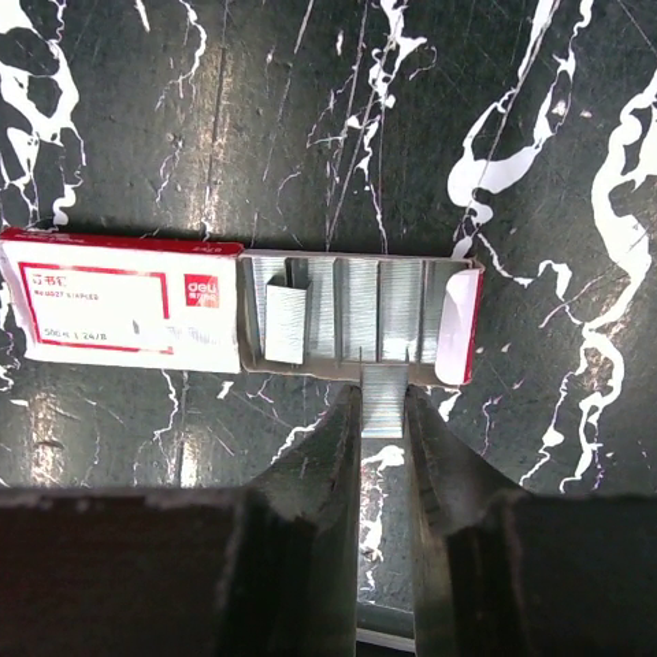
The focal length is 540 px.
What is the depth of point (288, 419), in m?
0.19
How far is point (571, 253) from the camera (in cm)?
15.8
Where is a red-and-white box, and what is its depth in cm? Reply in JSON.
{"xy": [100, 300], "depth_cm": 15.7}
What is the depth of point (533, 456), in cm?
19.0
